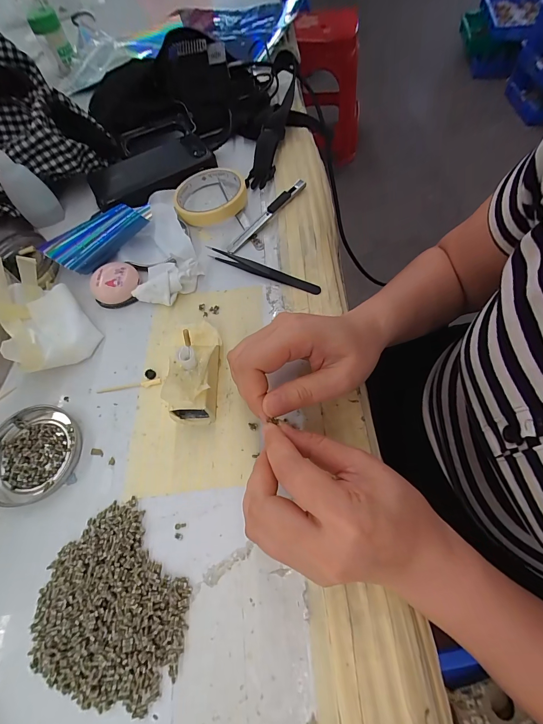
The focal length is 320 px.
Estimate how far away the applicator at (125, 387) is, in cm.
28.7
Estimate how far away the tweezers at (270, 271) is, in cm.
33.2
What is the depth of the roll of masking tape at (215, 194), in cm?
38.2
